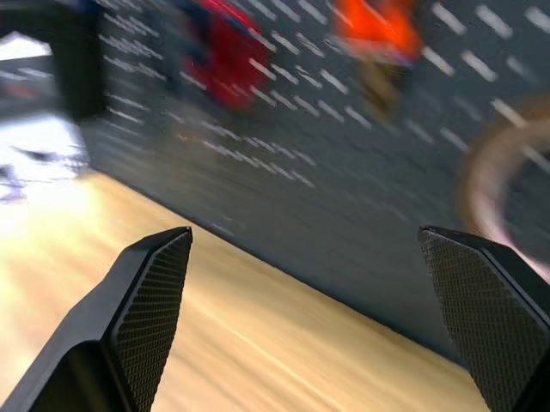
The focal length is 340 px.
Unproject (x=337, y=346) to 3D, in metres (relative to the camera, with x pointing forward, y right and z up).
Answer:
(0.342, 0.067, -0.144)

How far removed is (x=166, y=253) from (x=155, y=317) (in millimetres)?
15

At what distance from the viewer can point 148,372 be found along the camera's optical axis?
0.233 feet

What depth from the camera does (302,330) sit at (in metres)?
0.36

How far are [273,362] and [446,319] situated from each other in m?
0.27

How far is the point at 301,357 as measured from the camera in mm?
334

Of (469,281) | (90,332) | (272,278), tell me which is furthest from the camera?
(272,278)

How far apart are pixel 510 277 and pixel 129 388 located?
0.08 m

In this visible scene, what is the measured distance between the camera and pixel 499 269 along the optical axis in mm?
70

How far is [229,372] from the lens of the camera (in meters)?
0.32

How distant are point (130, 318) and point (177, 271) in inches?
1.11

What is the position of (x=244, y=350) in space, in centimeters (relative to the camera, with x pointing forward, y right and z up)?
(34.1, -2.6, -14.8)

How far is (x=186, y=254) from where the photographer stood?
3.99 inches

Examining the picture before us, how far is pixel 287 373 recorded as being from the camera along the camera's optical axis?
1.051ft

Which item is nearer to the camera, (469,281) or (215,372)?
(469,281)

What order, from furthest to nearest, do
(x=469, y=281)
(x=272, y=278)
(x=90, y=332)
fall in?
(x=272, y=278), (x=469, y=281), (x=90, y=332)

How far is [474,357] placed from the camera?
0.08 meters

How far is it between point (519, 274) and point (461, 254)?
1.5 centimetres

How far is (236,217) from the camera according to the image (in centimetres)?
43.9

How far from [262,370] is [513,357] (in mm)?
295

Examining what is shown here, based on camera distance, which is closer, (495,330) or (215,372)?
(495,330)

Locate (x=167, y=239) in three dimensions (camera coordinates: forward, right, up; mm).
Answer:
(88, -27, -9)

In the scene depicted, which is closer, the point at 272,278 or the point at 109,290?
the point at 109,290
